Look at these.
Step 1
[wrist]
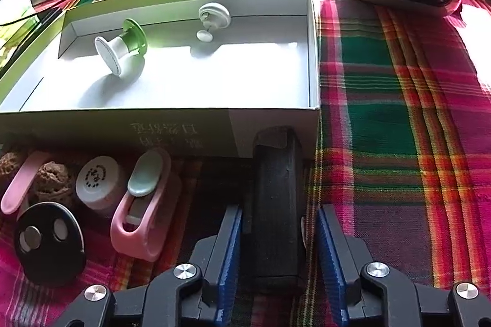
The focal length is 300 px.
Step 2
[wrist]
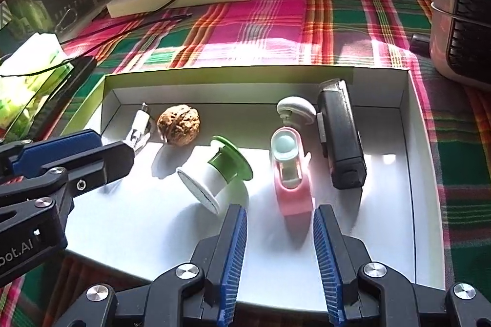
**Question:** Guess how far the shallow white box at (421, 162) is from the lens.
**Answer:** The z-distance from the camera to the shallow white box at (421, 162) is 14.7 centimeters.

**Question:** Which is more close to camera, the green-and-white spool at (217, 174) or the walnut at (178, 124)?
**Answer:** Out of the green-and-white spool at (217, 174) and the walnut at (178, 124), closest to the camera is the green-and-white spool.

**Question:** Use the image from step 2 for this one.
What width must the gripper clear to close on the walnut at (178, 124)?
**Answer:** A gripper closing on the walnut at (178, 124) needs an opening of about 3.0 centimeters.

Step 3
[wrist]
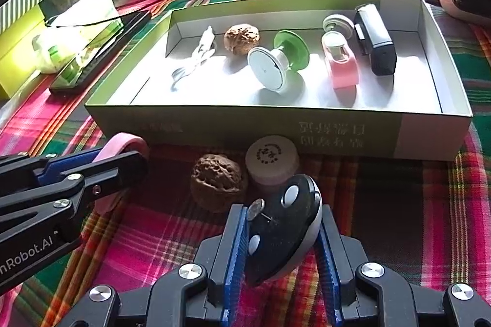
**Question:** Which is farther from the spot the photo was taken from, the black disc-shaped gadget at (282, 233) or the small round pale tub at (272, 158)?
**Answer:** Measured from the camera, the farther of the black disc-shaped gadget at (282, 233) and the small round pale tub at (272, 158) is the small round pale tub.

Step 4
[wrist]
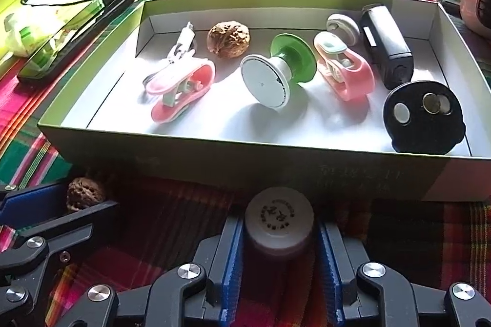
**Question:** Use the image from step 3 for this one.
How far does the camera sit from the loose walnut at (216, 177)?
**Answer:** The loose walnut at (216, 177) is at a depth of 14.1 centimeters.

